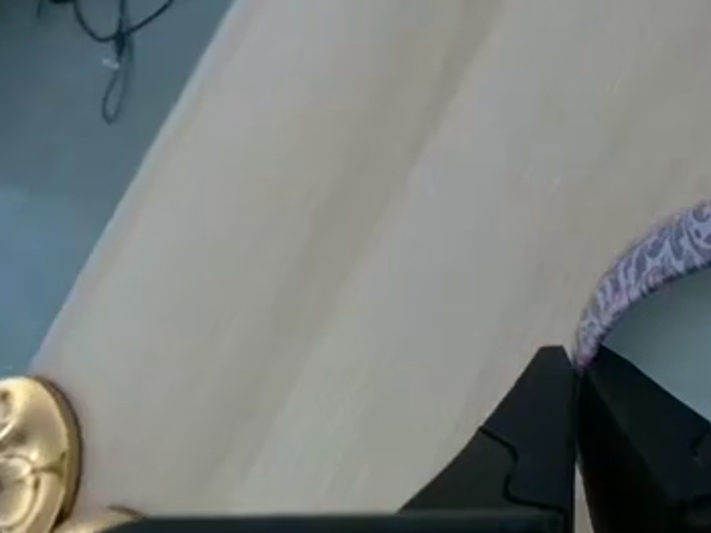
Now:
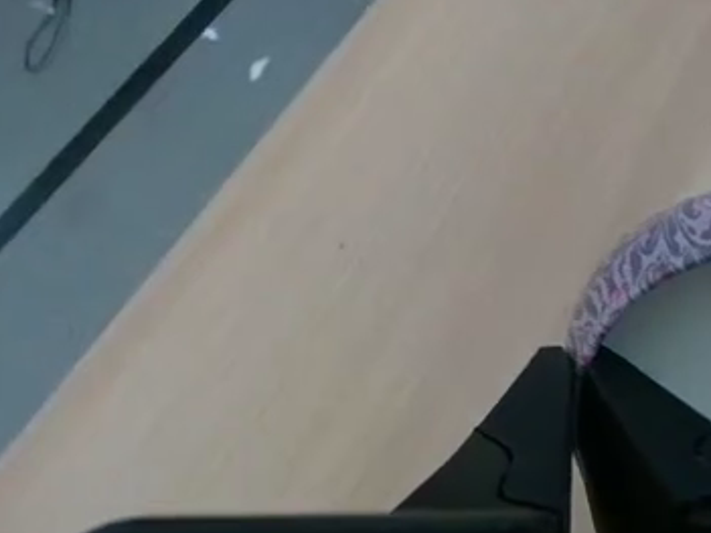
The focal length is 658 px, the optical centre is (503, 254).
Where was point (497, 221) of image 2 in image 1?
[380, 73]
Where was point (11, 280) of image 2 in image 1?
hidden
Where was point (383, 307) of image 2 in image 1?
[306, 153]
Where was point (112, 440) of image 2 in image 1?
[135, 291]
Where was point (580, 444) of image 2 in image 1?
on the gripper
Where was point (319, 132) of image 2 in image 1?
[252, 40]
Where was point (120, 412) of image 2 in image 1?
[138, 270]
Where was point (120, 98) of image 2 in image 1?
hidden
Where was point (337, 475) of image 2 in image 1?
[284, 277]
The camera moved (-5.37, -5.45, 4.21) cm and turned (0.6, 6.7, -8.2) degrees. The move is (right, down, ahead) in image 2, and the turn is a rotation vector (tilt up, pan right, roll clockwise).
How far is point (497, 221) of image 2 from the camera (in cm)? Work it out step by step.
Same point in image 1: (380, 73)
Lens distortion: small
Without the rotation = (380, 73) rotated by (-0.6, -6.7, 8.2) degrees = (327, 54)
Shift in x = 327 - 497 = -170 px
Pixels from centre = 327 - 503 = -176 px
Depth = (focal length * move right - pixels from centre * move ahead) / shift = (658 * (-5.37) - (-176) * 4.21) / (-170) = (-3533.46 - (-740.96)) / (-170) = -2792.5 / (-170) = 16.4 cm
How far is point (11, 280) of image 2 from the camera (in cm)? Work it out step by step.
Same point in image 1: hidden, so can't triangulate
Estimated depth ~ 148.4 cm
